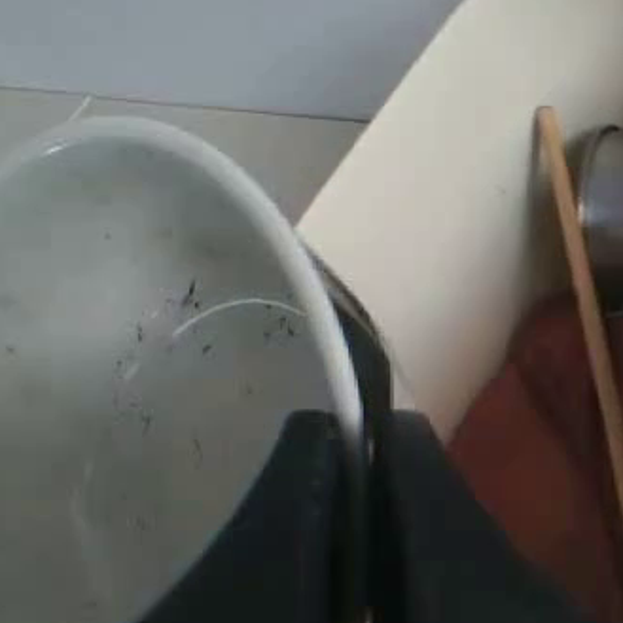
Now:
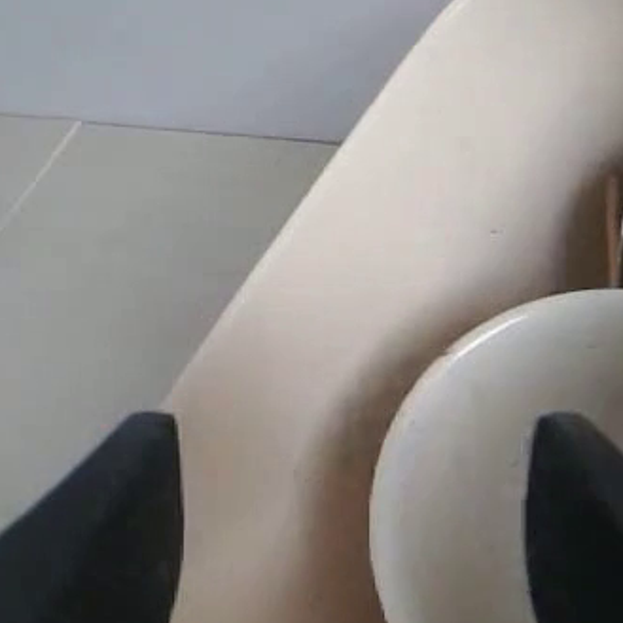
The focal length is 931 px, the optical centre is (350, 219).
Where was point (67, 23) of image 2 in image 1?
[90, 0]
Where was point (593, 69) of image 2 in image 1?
[592, 50]
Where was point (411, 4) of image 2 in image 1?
out of view
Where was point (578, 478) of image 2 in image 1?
on the gripper
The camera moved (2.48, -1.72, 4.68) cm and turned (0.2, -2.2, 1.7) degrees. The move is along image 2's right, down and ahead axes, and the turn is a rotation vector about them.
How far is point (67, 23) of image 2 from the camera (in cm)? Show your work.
Match in image 1: (90, 0)
Lens distortion: small
With the camera's turn undone = (90, 0) rotated by (-0.2, 2.2, -1.7) degrees = (122, 13)
Shift in x = 122 - 67 = 55 px
Pixels from centre = 122 - 350 = -228 px
Depth = (focal length * move right - pixels from centre * move ahead) / shift = (931 * 2.48 - (-228) * 4.68) / 55 = (2308.88 - (-1067.04)) / 55 = 3375.92 / 55 = 61.4 cm
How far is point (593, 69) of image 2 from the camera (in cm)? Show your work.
Match in image 1: (592, 50)
Lens distortion: small
With the camera's turn undone = (592, 50) rotated by (-0.2, 2.2, -1.7) degrees = (625, 44)
Shift in x = 625 - 593 = 32 px
Pixels from centre = 625 - 350 = 275 px
Depth = (focal length * move right - pixels from centre * move ahead) / shift = (931 * 2.48 - 275 * 4.68) / 32 = (2308.88 - 1287) / 32 = 1021.88 / 32 = 31.9 cm
